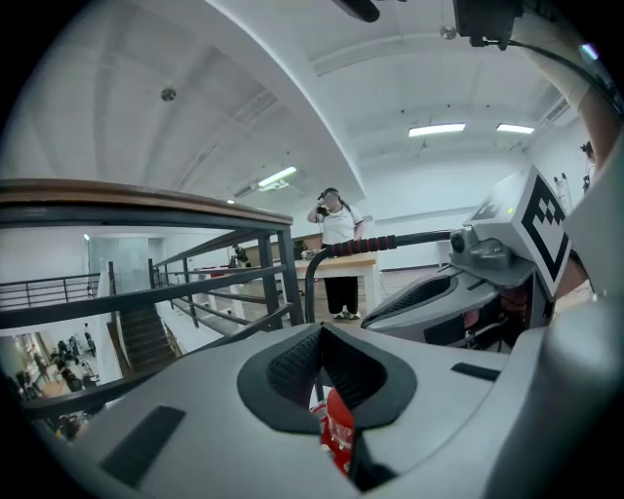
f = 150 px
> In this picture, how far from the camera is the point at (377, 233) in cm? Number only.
404
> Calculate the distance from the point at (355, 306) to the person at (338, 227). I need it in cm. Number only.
94
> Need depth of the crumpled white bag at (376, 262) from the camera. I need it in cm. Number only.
No crumpled white bag in view.
